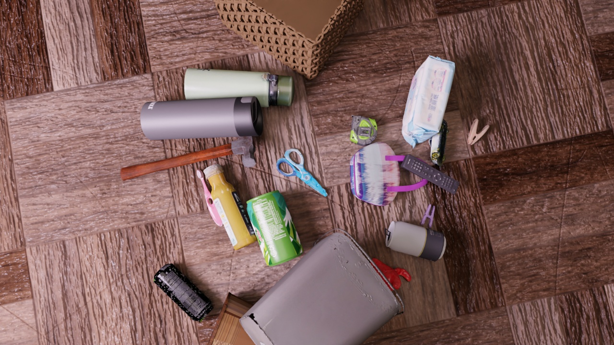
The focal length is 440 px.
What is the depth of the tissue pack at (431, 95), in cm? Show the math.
Opposite edges: (436, 56), (413, 147)
Actual span parallel to the image plane ≈ 20.1 cm
Apparent span = √((436 - 413)² + (147 - 56)²) = 94 px
Distance from the camera = focal length · actual span / apparent span = 440 · 20.1 / 94 = 94.1 cm
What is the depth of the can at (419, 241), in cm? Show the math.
Opposite edges: (386, 233), (445, 248)
Actual span parallel to the image plane ≈ 13.0 cm
Apparent span = √((445 - 386)² + (248 - 233)²) = 61 px
Distance from the camera = focal length · actual span / apparent span = 440 · 13.0 / 61 = 93.8 cm
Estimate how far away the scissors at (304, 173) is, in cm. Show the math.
Opposite edges: (292, 148), (324, 196)
Actual span parallel to the image plane ≈ 12.8 cm
Apparent span = √((324 - 292)² + (196 - 148)²) = 58 px
Distance from the camera = focal length · actual span / apparent span = 440 · 12.8 / 58 = 97.1 cm
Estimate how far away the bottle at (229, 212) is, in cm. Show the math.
Opposite edges: (211, 165), (246, 246)
Actual span parallel to the image plane ≈ 18.9 cm
Apparent span = √((246 - 211)² + (246 - 165)²) = 88 px
Distance from the camera = focal length · actual span / apparent span = 440 · 18.9 / 88 = 94.5 cm
